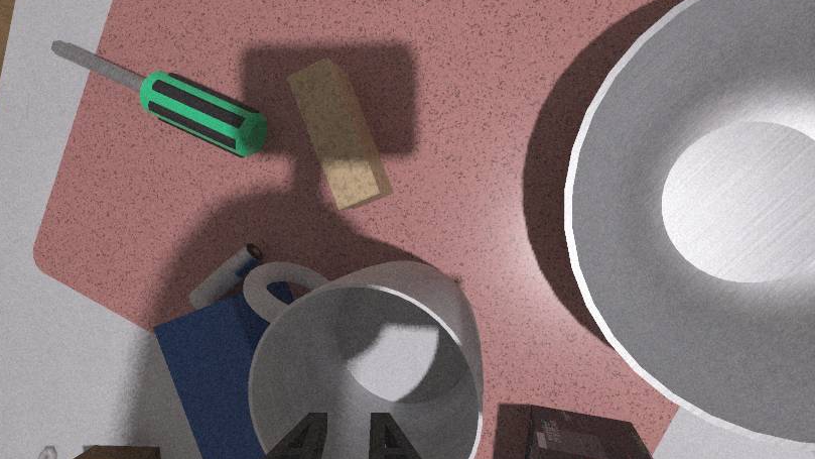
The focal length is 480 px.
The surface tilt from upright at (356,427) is 3°.
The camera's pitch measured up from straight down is 11°.
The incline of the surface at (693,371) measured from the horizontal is 62°.
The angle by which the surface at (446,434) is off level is 87°.
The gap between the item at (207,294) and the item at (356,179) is 65 mm.
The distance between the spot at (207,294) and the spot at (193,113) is 105 mm.
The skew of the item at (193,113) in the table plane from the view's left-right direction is 24°.
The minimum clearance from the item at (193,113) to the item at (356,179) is 29 mm.
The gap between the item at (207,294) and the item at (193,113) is 50 mm.
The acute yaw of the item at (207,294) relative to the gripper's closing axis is 40°.
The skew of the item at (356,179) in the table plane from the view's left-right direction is 68°.
